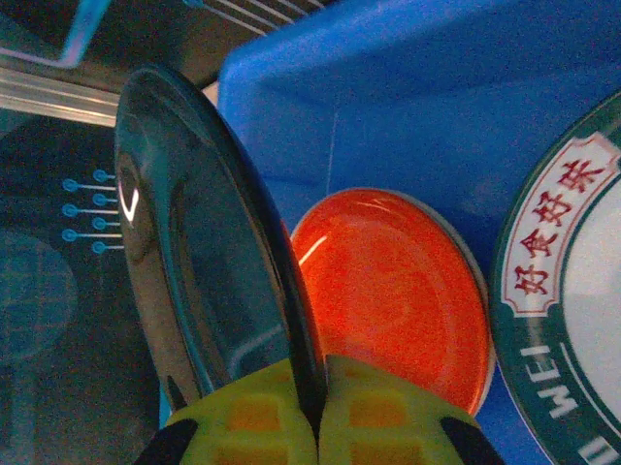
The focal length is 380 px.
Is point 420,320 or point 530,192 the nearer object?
point 530,192

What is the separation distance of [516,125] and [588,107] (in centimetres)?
3.0

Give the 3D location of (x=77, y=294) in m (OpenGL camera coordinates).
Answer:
(-0.353, -0.087, -0.566)

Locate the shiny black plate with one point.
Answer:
(194, 252)

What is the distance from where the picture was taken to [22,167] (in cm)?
51.9

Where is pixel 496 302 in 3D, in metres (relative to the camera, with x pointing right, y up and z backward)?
(0.081, -0.029, -0.167)

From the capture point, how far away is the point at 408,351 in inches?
7.89

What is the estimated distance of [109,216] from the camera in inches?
23.17

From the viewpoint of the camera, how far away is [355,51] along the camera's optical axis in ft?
0.568

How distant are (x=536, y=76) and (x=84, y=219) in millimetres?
597

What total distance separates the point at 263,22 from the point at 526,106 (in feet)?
0.842

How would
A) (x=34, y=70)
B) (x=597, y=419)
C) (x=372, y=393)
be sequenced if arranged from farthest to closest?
(x=34, y=70)
(x=597, y=419)
(x=372, y=393)

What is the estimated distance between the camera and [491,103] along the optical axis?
7.79 inches

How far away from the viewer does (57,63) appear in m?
0.459

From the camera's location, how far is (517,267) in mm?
163

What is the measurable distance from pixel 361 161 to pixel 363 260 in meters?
0.086

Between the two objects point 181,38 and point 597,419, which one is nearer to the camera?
point 597,419

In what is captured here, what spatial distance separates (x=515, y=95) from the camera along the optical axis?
18.8 centimetres

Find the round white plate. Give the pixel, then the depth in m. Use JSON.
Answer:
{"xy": [572, 291], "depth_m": 0.154}
